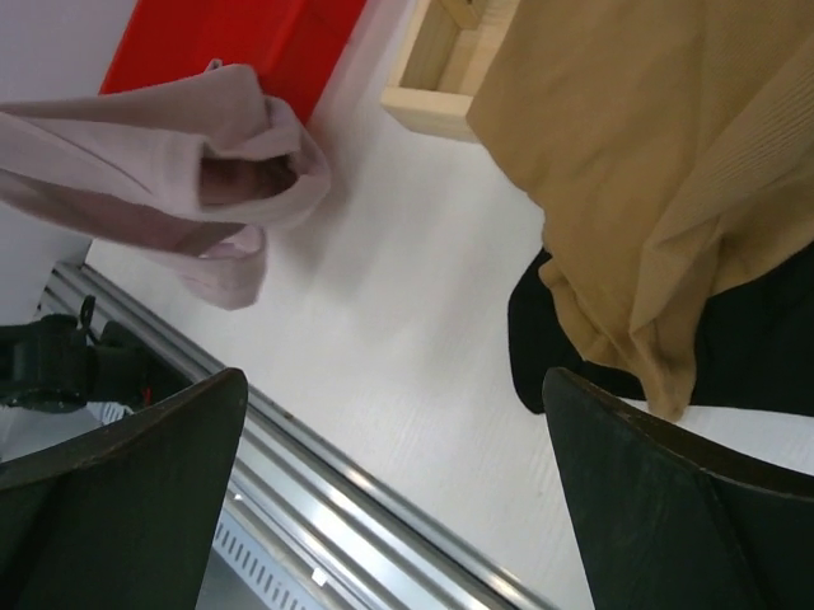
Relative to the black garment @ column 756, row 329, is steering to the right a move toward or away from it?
toward

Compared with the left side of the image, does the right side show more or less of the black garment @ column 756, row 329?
more

